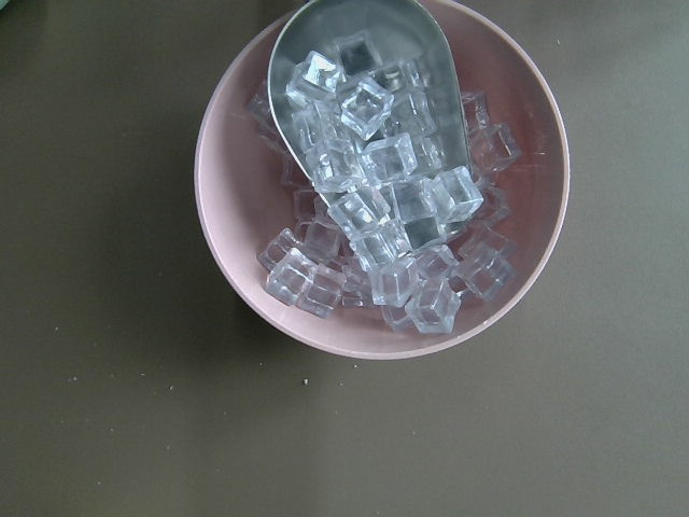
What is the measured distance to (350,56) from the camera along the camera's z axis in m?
0.275

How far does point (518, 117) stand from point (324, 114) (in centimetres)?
11.5

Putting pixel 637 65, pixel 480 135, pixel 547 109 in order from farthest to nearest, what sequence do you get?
1. pixel 637 65
2. pixel 480 135
3. pixel 547 109

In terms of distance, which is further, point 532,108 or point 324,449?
point 324,449

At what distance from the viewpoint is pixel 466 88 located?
0.311 m

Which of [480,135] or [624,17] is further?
[624,17]

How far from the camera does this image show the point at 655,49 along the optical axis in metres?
0.357

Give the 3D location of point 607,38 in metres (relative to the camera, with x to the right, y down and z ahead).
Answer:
(0.189, -0.158, 0.359)

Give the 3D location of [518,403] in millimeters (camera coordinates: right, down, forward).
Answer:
(122, 104, 352)

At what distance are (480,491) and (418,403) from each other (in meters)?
0.075

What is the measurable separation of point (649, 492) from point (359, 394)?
0.699 ft

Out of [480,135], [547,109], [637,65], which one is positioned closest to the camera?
[547,109]

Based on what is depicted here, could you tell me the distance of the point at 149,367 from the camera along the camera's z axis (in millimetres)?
366

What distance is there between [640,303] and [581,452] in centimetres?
11.3

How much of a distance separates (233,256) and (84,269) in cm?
15.7

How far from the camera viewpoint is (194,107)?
1.223 ft

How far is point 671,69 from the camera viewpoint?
35.6 cm

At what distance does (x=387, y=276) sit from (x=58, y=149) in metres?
0.274

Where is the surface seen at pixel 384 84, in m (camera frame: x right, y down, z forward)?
(0.022, -0.096, 0.277)

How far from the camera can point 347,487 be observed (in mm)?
356

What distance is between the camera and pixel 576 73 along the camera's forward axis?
1.178 feet

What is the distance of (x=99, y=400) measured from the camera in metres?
0.367

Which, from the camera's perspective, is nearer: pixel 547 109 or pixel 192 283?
pixel 547 109
